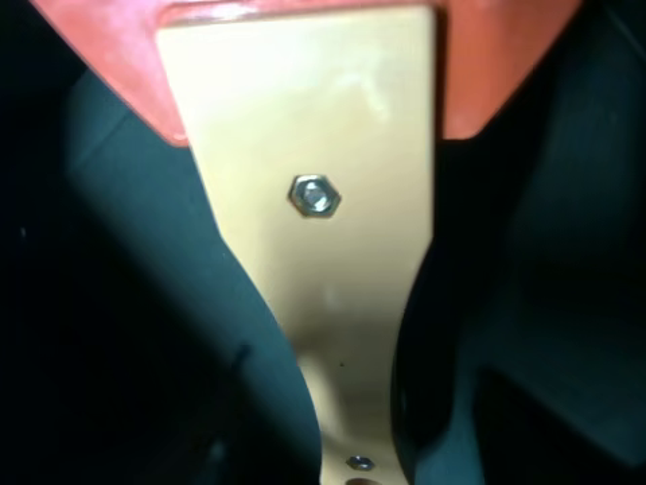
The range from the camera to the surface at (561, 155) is 11cm.
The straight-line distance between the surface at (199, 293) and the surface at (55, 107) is 7cm.
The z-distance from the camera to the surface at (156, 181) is 13cm.
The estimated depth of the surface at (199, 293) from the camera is 14cm.
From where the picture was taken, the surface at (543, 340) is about 12cm away.
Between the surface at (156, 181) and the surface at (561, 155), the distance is 11cm.
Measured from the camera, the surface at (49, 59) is 12cm away.
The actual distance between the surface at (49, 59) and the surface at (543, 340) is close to 15cm.
